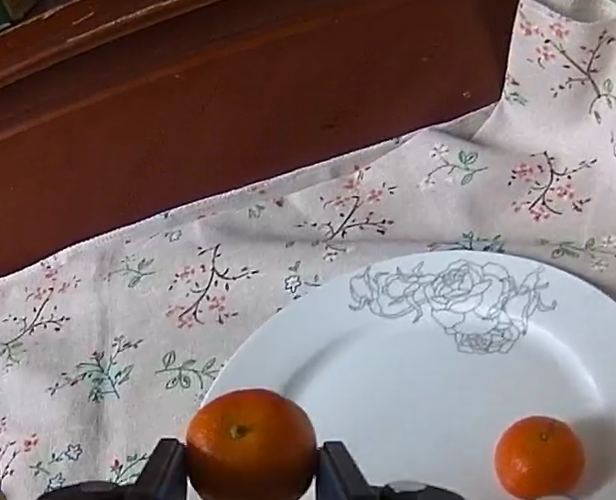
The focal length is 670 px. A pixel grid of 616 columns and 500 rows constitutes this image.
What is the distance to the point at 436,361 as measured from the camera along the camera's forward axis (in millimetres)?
296

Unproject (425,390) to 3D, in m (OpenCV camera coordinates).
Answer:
(0.051, 0.060, 0.286)

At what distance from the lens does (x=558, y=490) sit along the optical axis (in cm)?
21.9

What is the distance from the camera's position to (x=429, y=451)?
0.862ft

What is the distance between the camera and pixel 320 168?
417 mm

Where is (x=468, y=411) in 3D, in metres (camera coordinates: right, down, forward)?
(0.067, 0.066, 0.272)

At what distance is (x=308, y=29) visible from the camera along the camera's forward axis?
36.4 cm

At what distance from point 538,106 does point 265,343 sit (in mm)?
205

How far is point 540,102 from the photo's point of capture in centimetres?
36.5

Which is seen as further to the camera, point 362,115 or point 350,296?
point 362,115

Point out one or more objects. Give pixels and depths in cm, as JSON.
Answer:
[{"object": "plate", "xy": [605, 357], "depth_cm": 26.3}, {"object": "orange", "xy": [253, 451], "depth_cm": 13.3}, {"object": "cabinet", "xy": [220, 83], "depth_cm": 38.0}]

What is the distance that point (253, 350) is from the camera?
316 millimetres

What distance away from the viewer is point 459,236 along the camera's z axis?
1.174 ft

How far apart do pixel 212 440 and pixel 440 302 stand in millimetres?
197

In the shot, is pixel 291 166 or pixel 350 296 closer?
pixel 350 296

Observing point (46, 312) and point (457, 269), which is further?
point (46, 312)

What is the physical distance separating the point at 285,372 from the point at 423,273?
8.2 centimetres

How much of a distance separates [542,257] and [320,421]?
0.439ft
